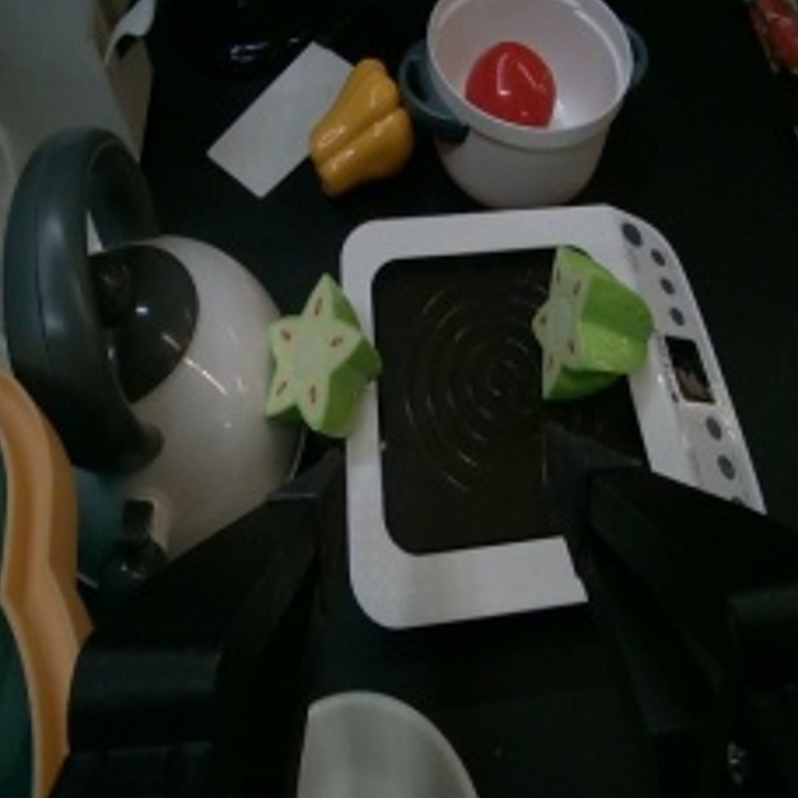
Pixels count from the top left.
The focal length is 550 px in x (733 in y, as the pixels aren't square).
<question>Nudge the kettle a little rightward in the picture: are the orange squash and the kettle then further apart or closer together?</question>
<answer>closer together</answer>
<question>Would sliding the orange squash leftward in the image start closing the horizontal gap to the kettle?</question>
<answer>yes</answer>
